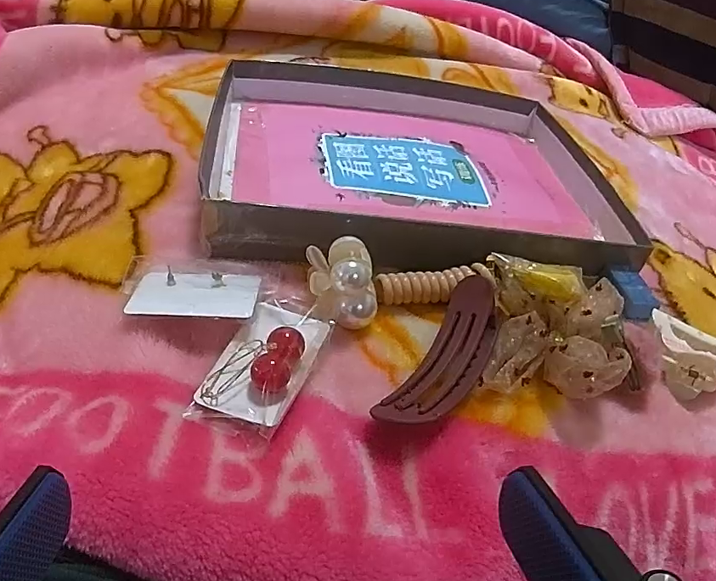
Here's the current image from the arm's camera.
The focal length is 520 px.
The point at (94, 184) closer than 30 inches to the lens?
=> Yes
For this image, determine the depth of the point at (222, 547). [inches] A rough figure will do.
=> 6 inches
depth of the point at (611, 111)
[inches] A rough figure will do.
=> 24 inches
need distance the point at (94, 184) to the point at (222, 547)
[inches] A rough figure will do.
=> 11 inches
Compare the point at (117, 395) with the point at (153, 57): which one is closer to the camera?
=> The point at (117, 395)
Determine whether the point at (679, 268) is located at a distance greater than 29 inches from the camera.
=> No
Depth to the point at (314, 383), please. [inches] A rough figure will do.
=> 10 inches
